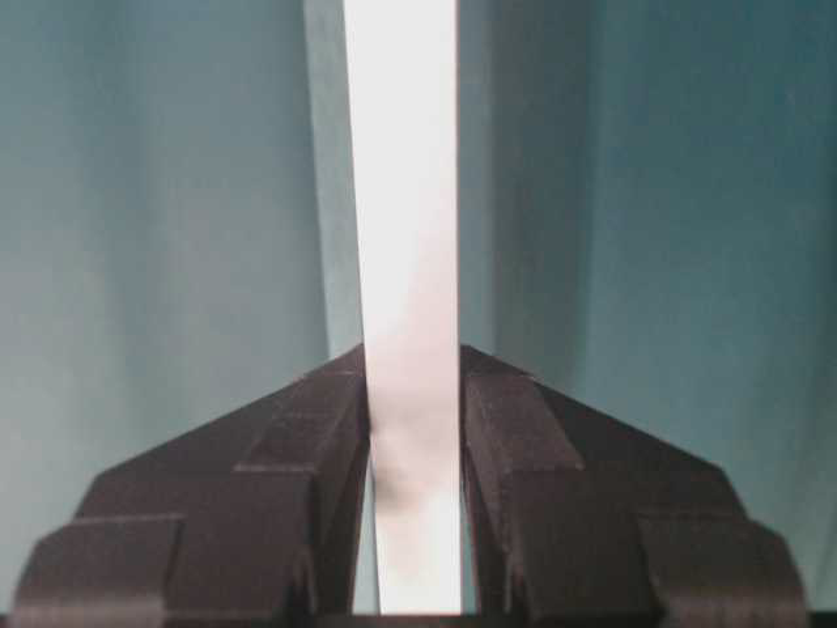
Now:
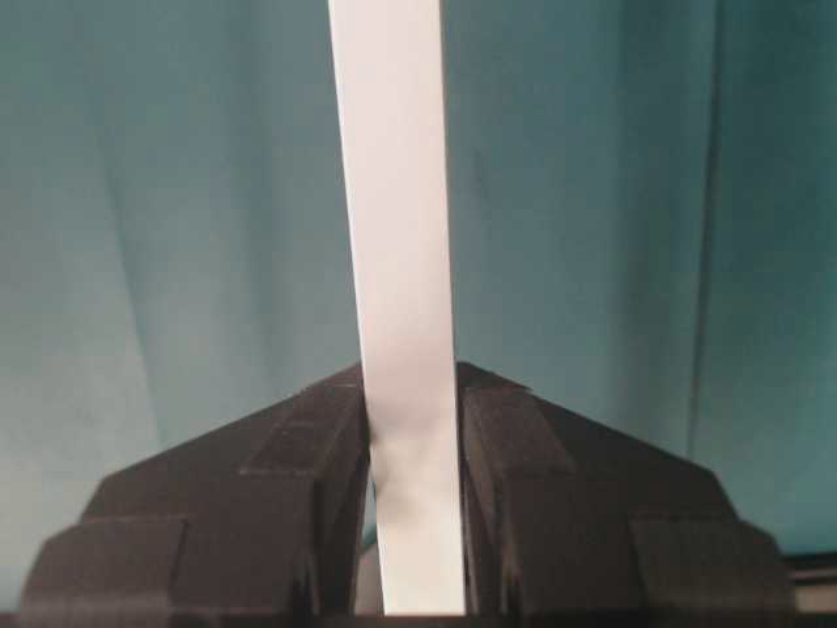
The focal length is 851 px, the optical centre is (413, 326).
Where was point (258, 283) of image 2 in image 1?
[125, 358]
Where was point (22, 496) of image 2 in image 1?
out of view
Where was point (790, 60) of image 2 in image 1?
out of view
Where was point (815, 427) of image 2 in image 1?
out of view
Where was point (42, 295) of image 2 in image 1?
out of view
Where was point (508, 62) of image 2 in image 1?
out of view
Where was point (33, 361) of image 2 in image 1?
out of view
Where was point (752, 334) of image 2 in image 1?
out of view
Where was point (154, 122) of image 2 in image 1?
out of view
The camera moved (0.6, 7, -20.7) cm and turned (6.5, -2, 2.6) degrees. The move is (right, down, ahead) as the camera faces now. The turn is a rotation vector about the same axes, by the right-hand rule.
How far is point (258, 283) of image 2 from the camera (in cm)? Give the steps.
Match in image 1: (125, 358)
Lens distortion: small
Corrected for the turn = (125, 358) rotated by (-6.5, 2, -2.6) degrees = (159, 467)
Parallax in y = 467 - 283 = 184 px
Pixels from centre = 467 - 326 = 141 px
Depth = (focal length * move down - pixels from centre * move ahead) / parallax = (851 * 7 - 141 * (-20.7)) / 184 = (5957 - (-2918.7)) / 184 = 8875.7 / 184 = 48.2 cm
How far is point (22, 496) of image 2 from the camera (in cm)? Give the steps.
Match in image 1: out of view, so can't triangulate
Depth ≈ 53.6 cm
